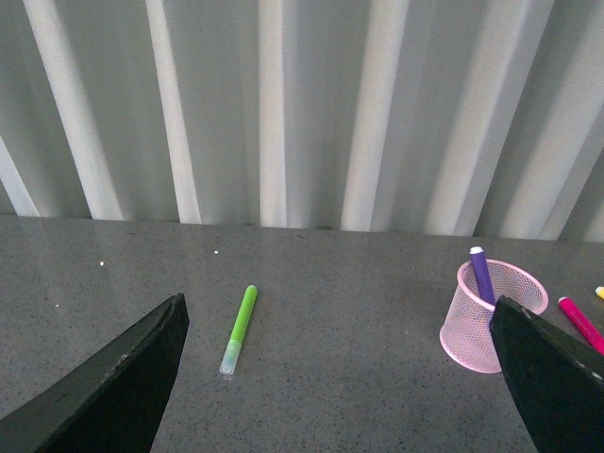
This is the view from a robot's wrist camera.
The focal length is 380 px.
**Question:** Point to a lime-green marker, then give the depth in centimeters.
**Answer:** (241, 327), 44.3 centimeters

